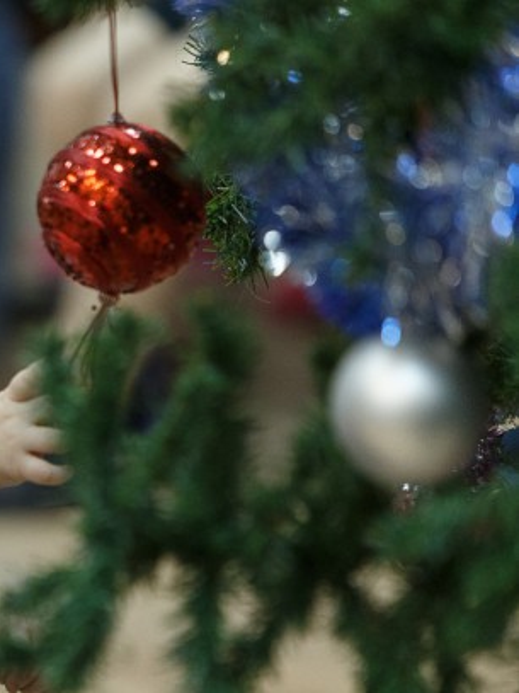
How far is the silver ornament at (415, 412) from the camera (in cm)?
258.3
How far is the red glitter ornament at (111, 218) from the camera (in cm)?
276.5
